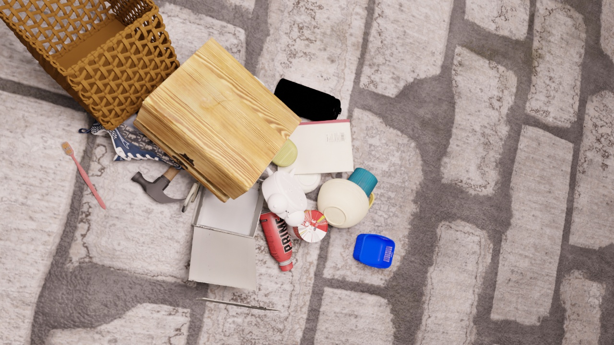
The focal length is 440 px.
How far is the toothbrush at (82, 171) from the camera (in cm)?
105.1
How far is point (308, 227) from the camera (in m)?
1.168
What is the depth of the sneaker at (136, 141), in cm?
106.1
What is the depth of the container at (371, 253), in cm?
132.5
